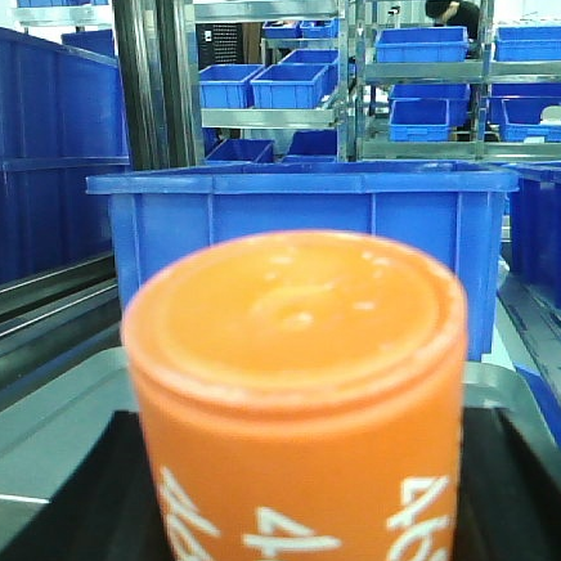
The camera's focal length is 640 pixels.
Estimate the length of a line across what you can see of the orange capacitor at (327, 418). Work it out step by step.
Real size ≈ 4.1 cm
Opposite edges: (140, 418), (461, 418)
Size in pixels = 461 − 140 = 321 px
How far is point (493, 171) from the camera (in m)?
0.491
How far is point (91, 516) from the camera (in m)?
0.084
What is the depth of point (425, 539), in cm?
8.3
